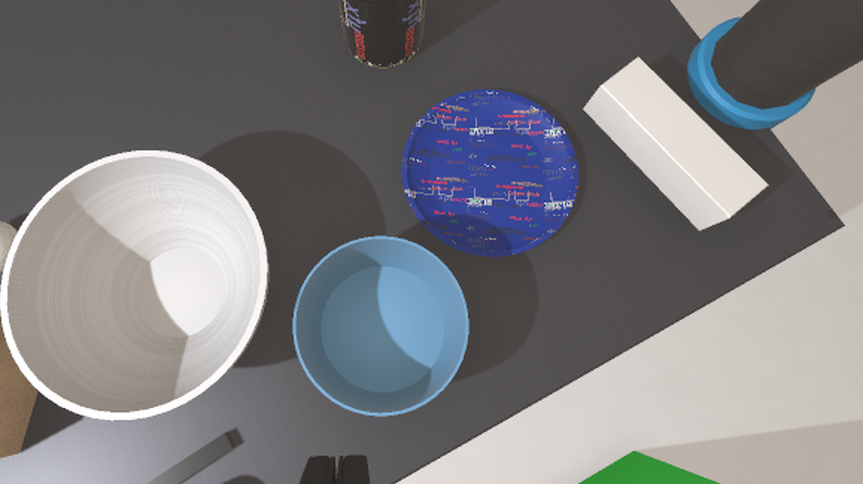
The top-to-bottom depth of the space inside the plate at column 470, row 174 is 0.009 meters.
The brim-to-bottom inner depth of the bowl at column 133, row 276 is 0.082 meters.
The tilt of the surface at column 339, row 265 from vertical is 8°.
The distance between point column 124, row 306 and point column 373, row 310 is 0.181 meters.
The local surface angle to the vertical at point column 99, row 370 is 29°.
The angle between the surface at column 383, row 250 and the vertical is 7°.
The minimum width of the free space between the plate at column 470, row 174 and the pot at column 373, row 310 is 0.026 meters.
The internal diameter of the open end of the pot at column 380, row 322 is 0.107 meters.
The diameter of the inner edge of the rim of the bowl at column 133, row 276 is 0.155 meters.
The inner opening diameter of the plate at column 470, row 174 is 0.126 meters.
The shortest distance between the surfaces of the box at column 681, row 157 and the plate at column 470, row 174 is 0.028 meters.
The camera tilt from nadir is 11°.
